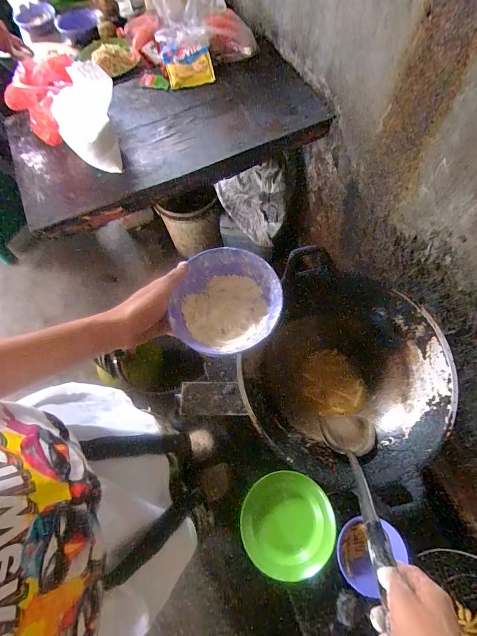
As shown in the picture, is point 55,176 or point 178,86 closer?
point 55,176

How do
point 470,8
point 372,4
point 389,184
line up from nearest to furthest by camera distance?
1. point 470,8
2. point 372,4
3. point 389,184

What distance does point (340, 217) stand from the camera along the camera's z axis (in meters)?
1.224

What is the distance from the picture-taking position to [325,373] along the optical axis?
789 mm

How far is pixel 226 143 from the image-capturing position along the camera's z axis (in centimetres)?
96.3

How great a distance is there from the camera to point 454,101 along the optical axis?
652 mm

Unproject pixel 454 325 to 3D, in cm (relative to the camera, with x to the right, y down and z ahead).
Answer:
(57.7, 2.0, 86.3)

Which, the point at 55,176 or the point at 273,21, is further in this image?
the point at 273,21

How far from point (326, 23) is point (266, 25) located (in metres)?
0.330

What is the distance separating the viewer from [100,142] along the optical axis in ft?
2.851

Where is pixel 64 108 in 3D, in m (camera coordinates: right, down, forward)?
(-0.478, -0.575, 0.890)

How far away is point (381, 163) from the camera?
0.914 m

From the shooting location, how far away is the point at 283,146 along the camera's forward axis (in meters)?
1.127

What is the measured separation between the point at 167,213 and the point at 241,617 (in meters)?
1.603

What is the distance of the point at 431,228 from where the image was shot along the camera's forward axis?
823mm

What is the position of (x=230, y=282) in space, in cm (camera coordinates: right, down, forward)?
(-1.1, -5.1, 46.5)

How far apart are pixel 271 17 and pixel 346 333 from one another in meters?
1.140

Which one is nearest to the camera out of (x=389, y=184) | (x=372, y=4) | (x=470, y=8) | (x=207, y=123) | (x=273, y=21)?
(x=470, y=8)

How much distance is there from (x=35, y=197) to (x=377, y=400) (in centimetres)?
107.2

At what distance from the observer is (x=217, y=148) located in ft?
3.147

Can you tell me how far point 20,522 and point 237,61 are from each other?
143.5cm

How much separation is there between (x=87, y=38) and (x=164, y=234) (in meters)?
0.870
